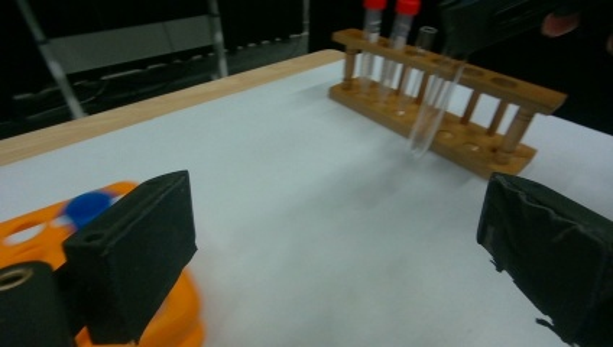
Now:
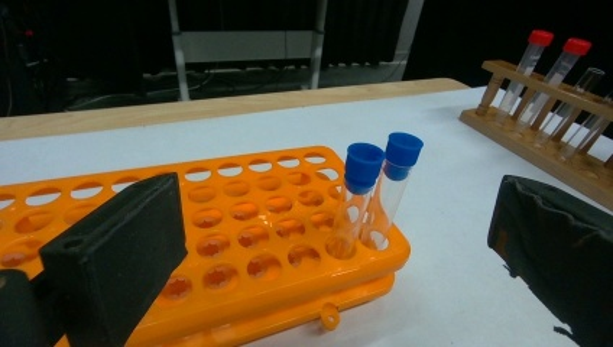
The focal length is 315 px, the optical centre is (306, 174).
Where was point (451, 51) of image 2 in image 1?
[346, 15]
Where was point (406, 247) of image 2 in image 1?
[197, 301]
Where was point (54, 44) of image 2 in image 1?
out of view
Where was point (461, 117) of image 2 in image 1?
[331, 95]
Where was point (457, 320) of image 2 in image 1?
out of view
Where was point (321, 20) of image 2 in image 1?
[213, 2]
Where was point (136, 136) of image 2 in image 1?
out of view
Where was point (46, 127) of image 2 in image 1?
out of view
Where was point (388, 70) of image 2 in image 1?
[299, 42]
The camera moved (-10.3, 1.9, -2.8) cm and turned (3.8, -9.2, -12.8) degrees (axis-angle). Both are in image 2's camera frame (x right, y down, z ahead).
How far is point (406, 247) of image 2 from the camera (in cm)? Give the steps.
Match in image 1: (197, 301)
Lens distortion: small
Corrected for the turn = (197, 301) rotated by (-3.8, 9.2, 12.8) degrees = (222, 297)
Shift in x = 222 - 406 = -184 px
Pixels from centre = 222 - 306 = -84 px
Depth = (focal length × move right - pixels from centre × move ahead) / shift = (315 × (-10.3) - (-84) × (-2.8)) / (-184) = (-3244.5 - 235.2) / (-184) = -3479.7 / (-184) = 18.9 cm
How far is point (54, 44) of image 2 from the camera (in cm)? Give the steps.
Match in image 1: out of view, so can't triangulate
Depth by eye ≈ 155.9 cm
